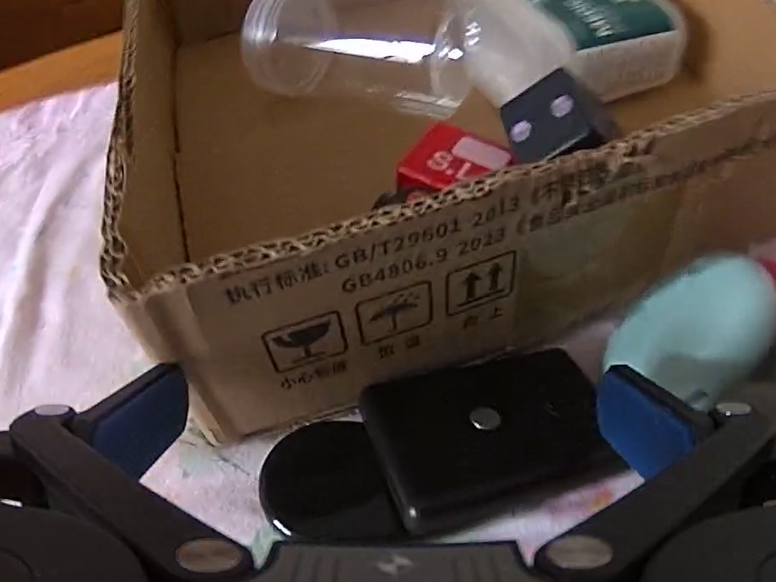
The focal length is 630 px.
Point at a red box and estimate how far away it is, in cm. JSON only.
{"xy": [453, 161], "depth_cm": 20.4}
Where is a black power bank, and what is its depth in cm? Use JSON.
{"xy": [486, 436], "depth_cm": 16.1}
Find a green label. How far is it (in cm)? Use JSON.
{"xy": [605, 26], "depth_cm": 23.1}
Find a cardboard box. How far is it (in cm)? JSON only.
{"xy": [697, 195], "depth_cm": 17.6}
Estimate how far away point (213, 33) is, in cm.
33.7
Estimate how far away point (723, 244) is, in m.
0.203
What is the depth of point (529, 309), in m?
0.184
